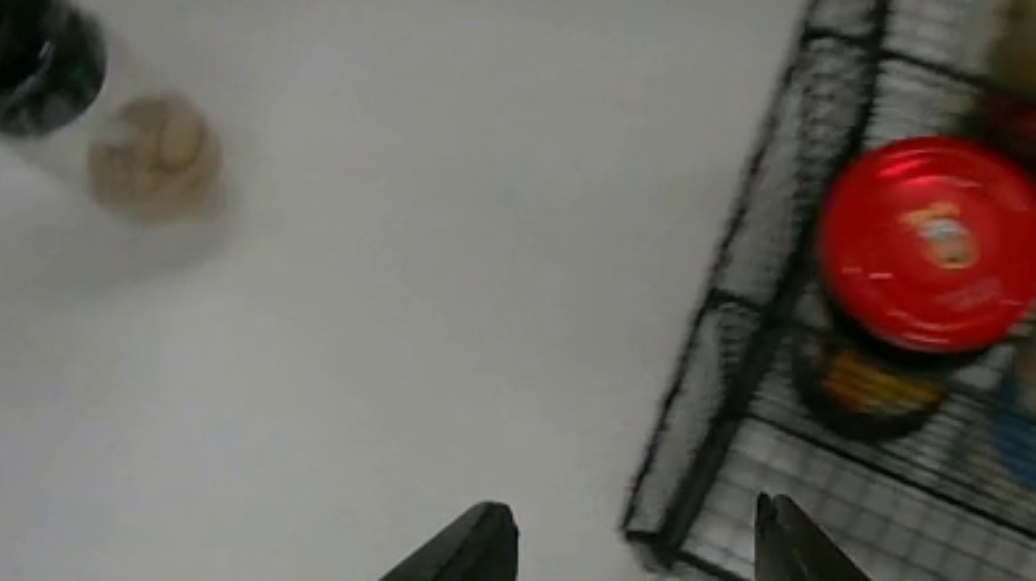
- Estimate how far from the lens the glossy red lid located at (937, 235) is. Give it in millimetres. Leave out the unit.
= 297
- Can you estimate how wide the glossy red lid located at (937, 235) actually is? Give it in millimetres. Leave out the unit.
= 65
